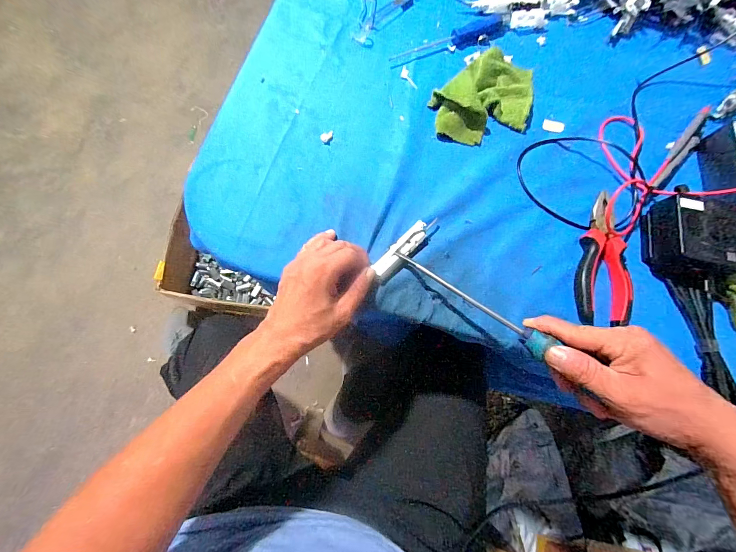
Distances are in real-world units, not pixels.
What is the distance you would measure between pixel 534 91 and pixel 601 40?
153 millimetres

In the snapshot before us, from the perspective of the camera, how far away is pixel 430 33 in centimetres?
46.4

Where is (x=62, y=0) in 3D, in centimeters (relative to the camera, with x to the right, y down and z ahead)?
(-118.2, -106.6, 124.5)

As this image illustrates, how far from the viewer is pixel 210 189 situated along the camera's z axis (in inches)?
14.84

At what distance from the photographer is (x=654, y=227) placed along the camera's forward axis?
1.281 ft

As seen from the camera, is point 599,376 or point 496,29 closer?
point 599,376

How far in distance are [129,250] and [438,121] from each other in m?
1.005

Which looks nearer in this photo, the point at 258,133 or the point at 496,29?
the point at 258,133

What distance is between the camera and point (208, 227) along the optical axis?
367 mm

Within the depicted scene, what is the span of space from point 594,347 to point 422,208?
217mm

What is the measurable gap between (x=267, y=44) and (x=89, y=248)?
0.923 m

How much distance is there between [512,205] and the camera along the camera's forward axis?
1.334 ft

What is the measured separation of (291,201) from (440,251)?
0.595 feet

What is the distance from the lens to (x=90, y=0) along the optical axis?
49.00 inches

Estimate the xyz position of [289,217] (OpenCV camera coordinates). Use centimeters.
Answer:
(-9.1, -6.7, 38.0)

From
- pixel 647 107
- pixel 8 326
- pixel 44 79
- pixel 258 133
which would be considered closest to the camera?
pixel 258 133

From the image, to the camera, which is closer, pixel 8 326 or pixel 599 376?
pixel 599 376

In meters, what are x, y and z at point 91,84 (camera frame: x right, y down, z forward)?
(-0.953, -0.659, 1.115)

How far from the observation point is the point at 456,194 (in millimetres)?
399

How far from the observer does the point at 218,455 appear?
28.3 cm

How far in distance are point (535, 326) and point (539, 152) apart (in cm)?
24.4

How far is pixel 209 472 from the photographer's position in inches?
11.02

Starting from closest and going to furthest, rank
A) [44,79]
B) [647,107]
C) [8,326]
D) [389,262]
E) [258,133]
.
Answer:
[389,262] → [258,133] → [647,107] → [8,326] → [44,79]
